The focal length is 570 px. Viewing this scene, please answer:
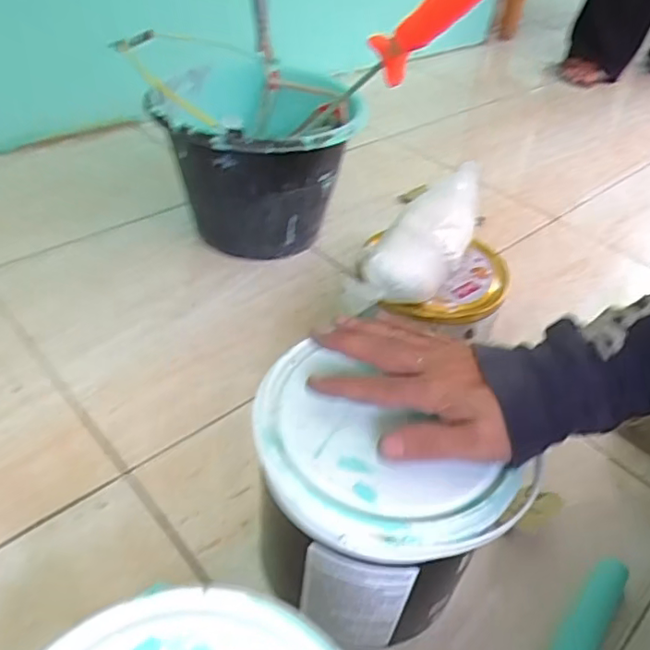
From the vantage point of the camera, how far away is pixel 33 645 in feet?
1.408

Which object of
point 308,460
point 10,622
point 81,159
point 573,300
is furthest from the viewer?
point 81,159

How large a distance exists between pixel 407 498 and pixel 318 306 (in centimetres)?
44.6

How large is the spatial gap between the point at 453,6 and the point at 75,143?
33.23 inches

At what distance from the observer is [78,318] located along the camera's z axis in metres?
0.713

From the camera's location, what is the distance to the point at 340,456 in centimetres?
35.7

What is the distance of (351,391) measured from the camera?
36.7 cm

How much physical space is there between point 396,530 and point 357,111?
59.5 cm

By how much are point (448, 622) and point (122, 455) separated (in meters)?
0.335

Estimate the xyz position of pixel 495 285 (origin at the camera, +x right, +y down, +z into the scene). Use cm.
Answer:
(21.1, -4.9, 71.1)

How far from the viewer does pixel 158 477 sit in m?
0.542

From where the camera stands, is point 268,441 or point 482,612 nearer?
point 268,441

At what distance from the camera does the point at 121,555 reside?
49.1 cm

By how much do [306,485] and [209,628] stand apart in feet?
0.307

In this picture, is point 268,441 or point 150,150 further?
point 150,150

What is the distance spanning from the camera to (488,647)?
0.460 m

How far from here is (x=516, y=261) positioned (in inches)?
34.86

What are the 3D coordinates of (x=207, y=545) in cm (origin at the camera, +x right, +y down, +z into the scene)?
(-10.3, 19.3, 50.2)

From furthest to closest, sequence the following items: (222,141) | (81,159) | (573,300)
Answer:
1. (81,159)
2. (573,300)
3. (222,141)

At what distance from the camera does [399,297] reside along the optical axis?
0.644m

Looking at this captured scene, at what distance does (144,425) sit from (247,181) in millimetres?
326

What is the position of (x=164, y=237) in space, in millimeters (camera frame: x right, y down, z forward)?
(-237, -129, 849)

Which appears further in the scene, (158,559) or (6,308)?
(6,308)
